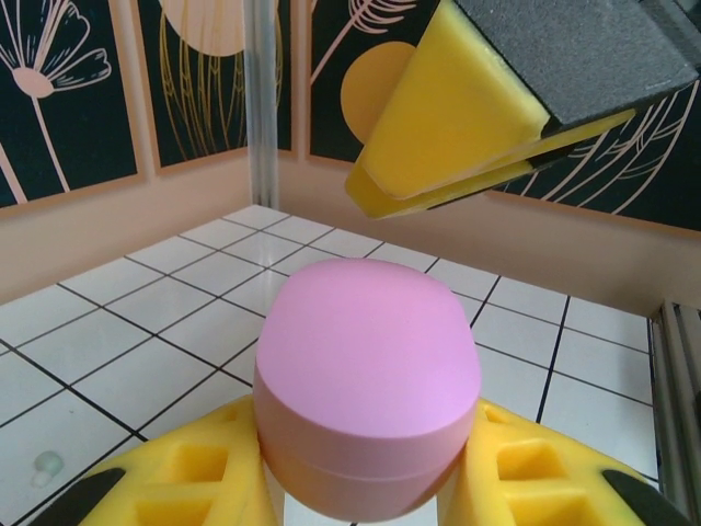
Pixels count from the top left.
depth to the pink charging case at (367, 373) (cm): 6.6
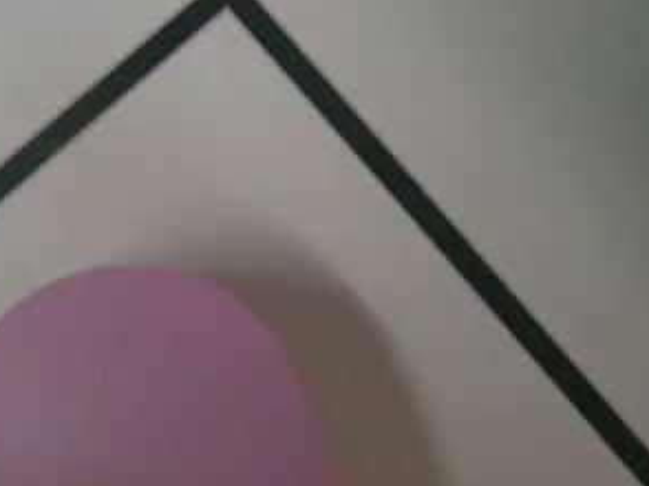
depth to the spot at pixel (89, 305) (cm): 9.4
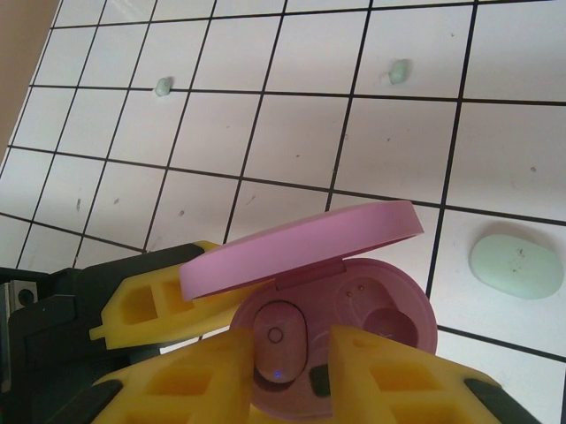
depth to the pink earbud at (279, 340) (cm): 9.6
